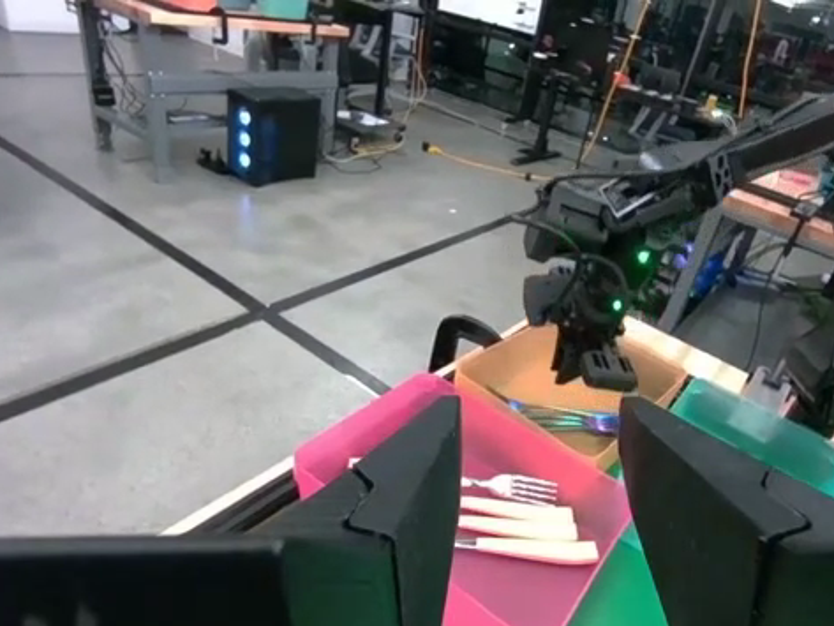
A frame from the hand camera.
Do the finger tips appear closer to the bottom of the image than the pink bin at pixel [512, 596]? no
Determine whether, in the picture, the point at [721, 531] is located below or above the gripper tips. below
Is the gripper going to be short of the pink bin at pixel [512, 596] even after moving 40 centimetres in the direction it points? no
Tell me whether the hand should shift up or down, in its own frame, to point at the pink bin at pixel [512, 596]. down
